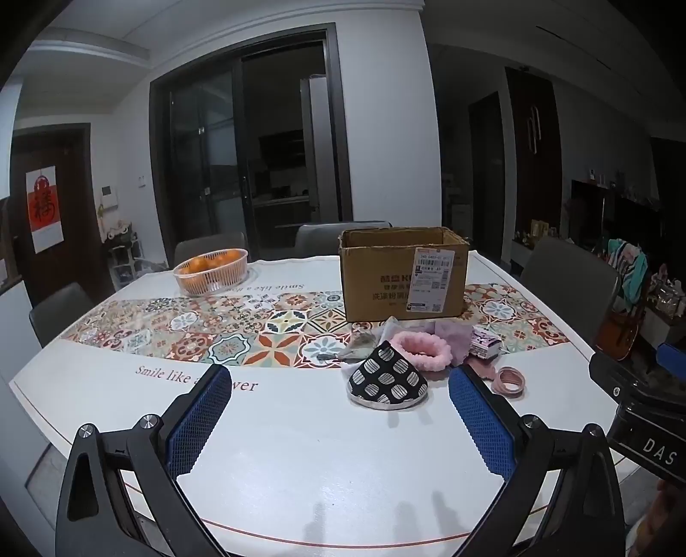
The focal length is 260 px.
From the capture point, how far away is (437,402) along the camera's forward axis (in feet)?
0.99

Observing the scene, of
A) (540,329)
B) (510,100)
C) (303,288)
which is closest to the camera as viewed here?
(540,329)

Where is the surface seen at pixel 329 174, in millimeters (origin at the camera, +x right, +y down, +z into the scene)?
(-70, -786, 1645)

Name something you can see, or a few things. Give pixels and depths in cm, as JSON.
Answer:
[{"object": "white desk", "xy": [299, 462], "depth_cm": 24.2}, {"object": "cardboard box", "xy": [403, 274], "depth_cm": 45.0}, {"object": "patterned runner", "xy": [240, 330], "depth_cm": 50.8}, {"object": "pink fluffy headband", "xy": [422, 348], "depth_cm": 34.6}]

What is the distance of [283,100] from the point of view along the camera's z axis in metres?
2.91

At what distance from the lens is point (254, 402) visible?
1.072 feet

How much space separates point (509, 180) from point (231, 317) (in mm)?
2892

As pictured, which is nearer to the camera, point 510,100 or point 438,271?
point 438,271

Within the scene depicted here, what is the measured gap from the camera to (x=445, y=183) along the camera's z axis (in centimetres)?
356.6

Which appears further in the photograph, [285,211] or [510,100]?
[285,211]

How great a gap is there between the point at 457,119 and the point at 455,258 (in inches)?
150.34

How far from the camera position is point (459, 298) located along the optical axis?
0.47m

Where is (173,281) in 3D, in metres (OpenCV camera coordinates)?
(-0.621, -0.036, 0.842)

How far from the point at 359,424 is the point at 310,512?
126mm

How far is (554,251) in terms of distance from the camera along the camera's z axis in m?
0.54

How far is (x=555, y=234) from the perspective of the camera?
1.99 m

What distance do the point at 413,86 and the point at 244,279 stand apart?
5.023 feet

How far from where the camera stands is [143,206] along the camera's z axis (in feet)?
5.49
